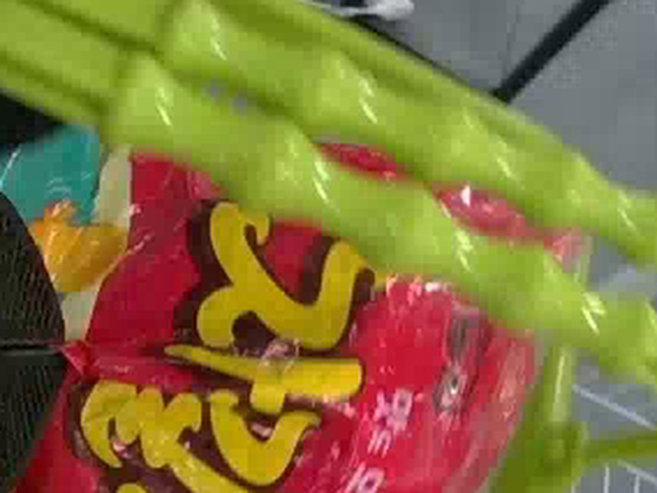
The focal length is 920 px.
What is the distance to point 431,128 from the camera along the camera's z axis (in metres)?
0.123

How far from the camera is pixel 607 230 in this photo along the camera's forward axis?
0.133m

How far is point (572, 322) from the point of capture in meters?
0.121

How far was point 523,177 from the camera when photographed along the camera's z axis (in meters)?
0.128

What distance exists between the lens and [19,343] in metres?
0.160

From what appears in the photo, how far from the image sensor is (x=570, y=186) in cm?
12.9

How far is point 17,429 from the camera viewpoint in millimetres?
159
